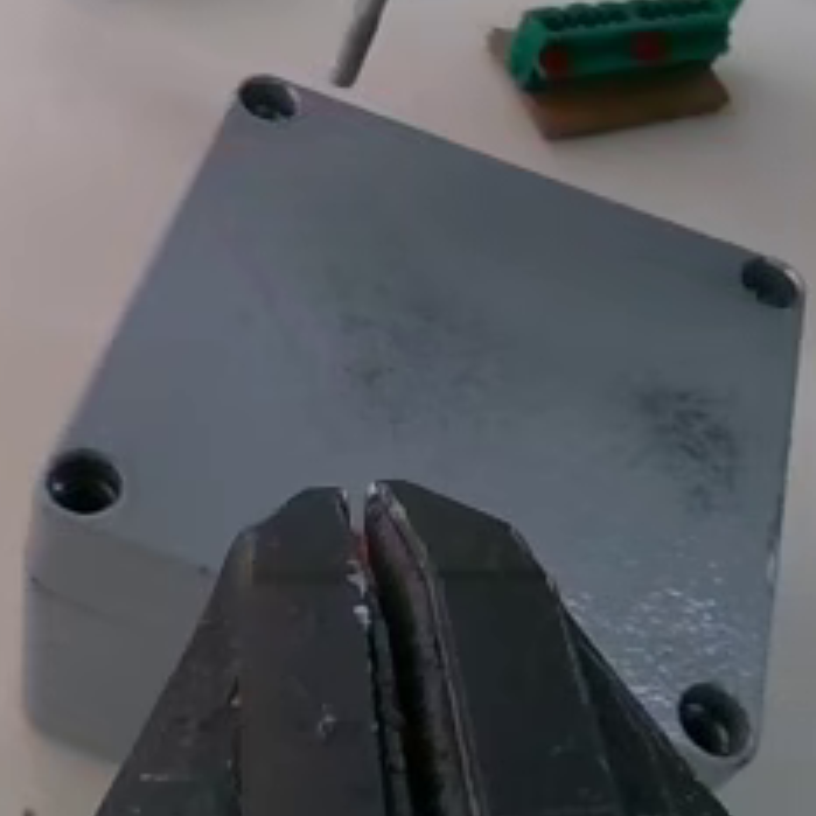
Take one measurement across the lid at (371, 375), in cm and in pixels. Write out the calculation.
True size ≈ 7.6 cm
Opposite edges: (128, 309), (783, 487)
Size in pixels = sqrt((783 - 128)^2 + (487 - 309)^2) = 679 px
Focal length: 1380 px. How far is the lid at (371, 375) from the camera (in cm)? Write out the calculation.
Depth = focal length * true size / size in pixels = 1380 * 7.6 / 679 = 15.4 cm
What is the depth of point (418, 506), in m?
0.083
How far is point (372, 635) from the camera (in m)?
0.074
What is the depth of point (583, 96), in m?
0.264
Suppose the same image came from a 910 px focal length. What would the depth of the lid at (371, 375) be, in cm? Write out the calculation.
Depth = focal length * true size / size in pixels = 910 * 7.6 / 679 = 10.2 cm
